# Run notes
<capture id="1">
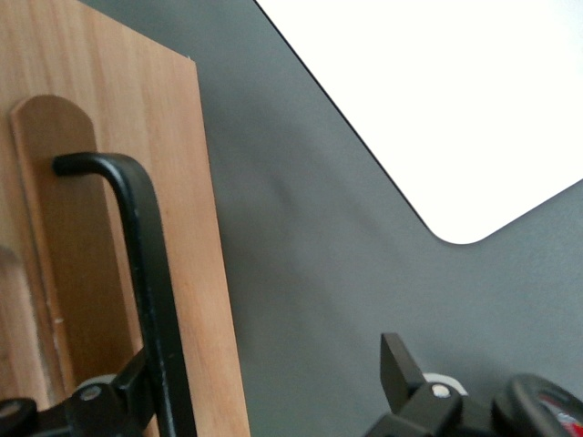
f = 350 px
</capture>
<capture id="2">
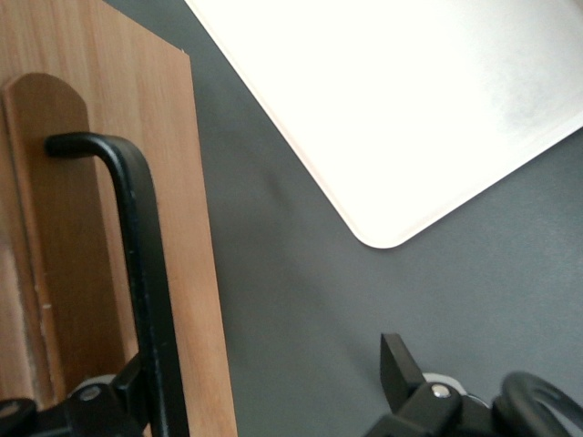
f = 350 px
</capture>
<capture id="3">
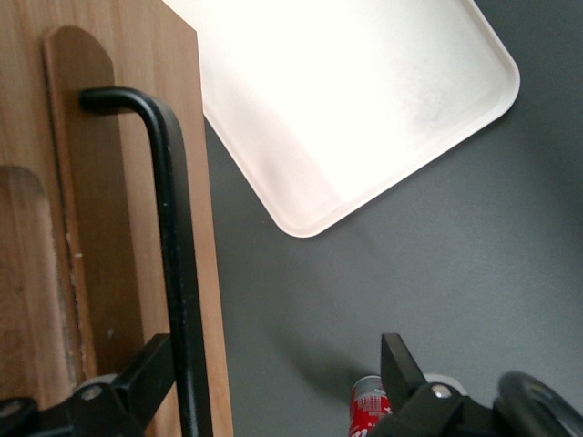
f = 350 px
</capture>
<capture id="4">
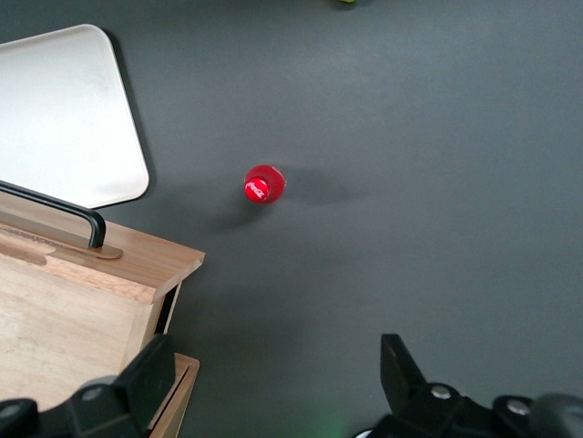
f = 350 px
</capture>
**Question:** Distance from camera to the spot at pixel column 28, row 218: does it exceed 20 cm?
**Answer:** yes

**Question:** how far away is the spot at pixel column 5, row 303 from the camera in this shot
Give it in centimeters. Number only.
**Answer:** 36.5

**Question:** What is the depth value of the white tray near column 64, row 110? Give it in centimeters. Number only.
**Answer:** 55.6

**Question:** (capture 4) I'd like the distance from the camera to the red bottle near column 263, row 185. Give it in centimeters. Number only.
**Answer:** 39.7

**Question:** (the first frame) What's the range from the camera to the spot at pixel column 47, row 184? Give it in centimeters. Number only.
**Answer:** 12.2

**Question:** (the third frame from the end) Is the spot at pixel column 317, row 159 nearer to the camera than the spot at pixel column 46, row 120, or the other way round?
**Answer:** spot at pixel column 46, row 120

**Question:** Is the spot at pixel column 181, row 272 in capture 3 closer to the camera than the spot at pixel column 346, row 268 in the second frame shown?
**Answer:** yes

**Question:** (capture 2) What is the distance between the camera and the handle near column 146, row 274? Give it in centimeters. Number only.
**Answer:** 11.5

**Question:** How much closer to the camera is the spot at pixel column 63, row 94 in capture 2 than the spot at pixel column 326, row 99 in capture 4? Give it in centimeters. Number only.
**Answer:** 42.2

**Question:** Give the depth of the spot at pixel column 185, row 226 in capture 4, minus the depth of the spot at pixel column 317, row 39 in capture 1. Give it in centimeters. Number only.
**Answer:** 23.3

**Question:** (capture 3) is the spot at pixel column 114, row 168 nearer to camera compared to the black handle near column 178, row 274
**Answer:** no

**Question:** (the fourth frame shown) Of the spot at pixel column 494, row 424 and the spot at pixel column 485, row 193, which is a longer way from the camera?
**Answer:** spot at pixel column 485, row 193

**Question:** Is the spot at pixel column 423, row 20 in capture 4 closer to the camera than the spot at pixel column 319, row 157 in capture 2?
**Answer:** no

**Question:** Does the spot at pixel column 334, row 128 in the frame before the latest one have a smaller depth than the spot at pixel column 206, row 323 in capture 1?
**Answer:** no

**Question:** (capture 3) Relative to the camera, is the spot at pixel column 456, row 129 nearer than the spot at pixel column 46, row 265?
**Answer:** no

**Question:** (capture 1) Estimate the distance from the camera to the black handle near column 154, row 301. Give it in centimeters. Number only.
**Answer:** 11.5

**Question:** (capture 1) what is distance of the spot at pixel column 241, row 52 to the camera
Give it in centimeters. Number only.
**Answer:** 38.5

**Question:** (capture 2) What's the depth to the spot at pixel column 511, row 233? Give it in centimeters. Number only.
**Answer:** 33.0

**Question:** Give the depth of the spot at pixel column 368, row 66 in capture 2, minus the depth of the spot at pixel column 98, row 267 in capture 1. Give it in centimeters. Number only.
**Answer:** 20.4

